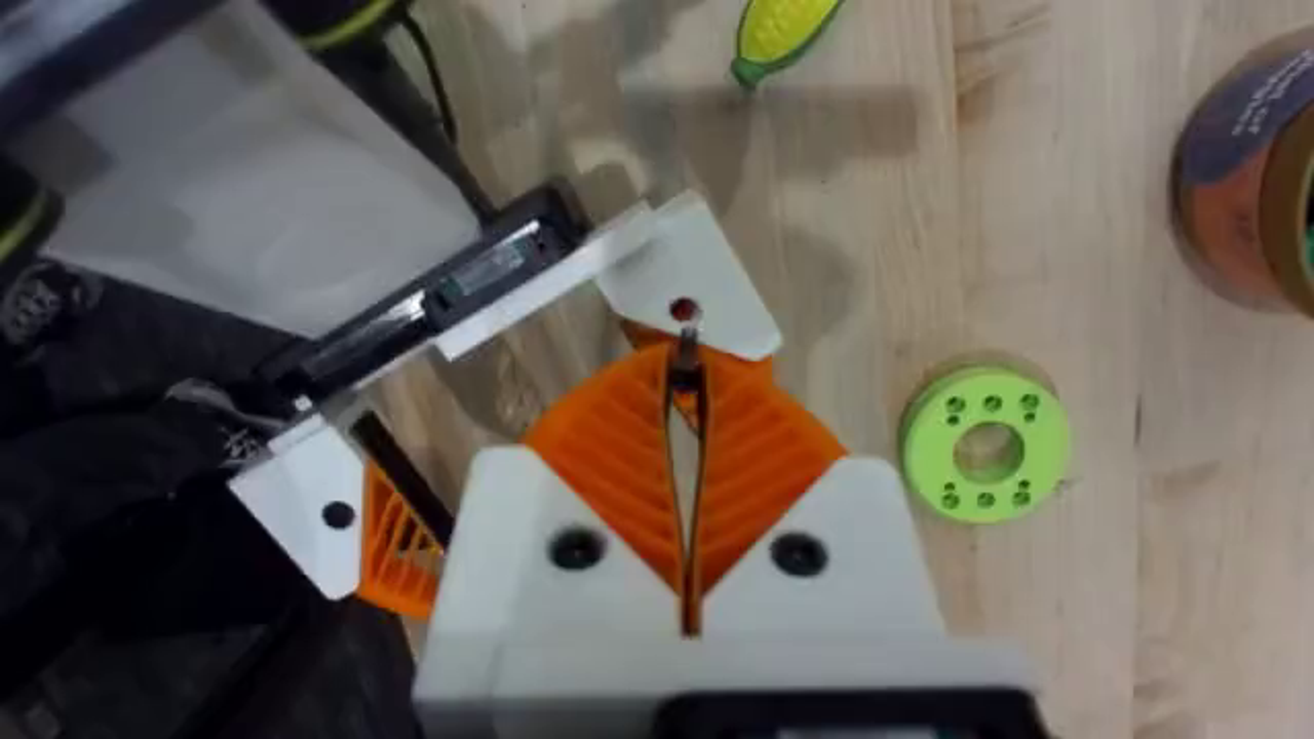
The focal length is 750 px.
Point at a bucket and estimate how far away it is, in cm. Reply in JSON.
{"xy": [1243, 196], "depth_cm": 32.8}
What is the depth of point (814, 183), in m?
0.390
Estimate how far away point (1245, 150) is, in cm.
32.9
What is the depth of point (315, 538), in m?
0.244
